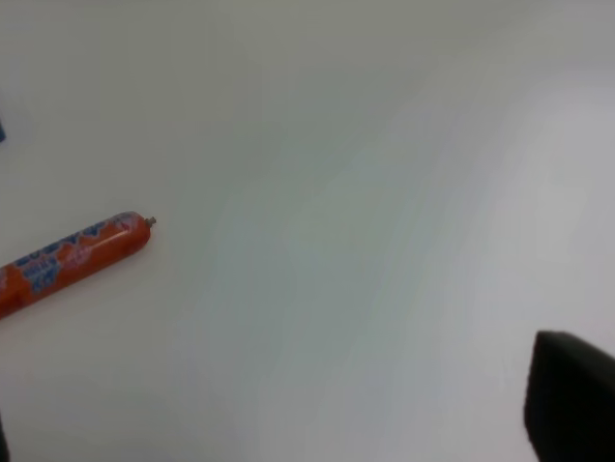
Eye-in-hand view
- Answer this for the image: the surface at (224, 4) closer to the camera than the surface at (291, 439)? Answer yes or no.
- No.
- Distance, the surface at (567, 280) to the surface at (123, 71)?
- The distance is about 40.4 cm.
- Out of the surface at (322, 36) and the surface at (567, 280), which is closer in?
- Should be the surface at (567, 280).
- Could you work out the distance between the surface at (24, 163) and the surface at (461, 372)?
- About 36.3 cm, straight-line.
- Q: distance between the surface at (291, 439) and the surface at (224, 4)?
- Just about 43.5 cm.
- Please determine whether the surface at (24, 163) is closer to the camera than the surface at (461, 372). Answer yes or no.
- No.
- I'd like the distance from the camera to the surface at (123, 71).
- About 56.8 cm from the camera.
